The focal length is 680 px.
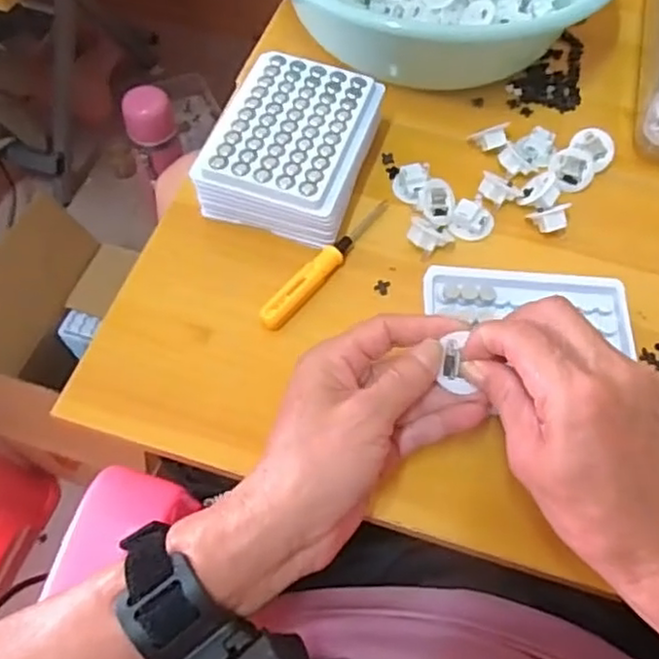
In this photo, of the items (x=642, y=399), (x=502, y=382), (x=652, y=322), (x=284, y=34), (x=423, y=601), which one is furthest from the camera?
(x=284, y=34)

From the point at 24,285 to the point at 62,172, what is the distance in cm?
29.7

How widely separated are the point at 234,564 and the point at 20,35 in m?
0.994

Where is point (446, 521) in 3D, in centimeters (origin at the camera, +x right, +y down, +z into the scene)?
(6.7, 10.8, 38.9)

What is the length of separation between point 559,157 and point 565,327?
0.714 ft

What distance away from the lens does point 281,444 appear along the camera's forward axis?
32.6cm

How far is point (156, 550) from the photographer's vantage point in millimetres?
311

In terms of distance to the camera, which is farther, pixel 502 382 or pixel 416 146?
pixel 416 146

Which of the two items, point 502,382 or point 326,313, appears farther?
point 326,313

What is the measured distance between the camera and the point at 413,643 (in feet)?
1.186

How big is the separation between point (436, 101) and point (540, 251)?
15.1 centimetres

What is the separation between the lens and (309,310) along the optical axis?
17.62 inches

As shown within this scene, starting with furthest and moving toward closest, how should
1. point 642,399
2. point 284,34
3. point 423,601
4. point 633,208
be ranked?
point 284,34 > point 633,208 > point 423,601 > point 642,399

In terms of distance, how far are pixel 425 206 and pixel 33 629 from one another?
0.329 metres

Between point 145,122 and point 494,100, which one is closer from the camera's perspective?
point 494,100

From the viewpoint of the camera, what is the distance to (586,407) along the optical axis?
0.285 m

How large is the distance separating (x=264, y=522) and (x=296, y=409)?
53 millimetres

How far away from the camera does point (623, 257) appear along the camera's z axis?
1.532 feet

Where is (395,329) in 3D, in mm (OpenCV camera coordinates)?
(36, -1, 361)

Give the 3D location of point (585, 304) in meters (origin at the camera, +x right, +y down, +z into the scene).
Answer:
(0.167, -0.017, 0.430)

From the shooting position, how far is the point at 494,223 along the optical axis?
1.557 feet

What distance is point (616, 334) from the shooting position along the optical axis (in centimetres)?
42.6

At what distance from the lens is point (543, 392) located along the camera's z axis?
0.299m
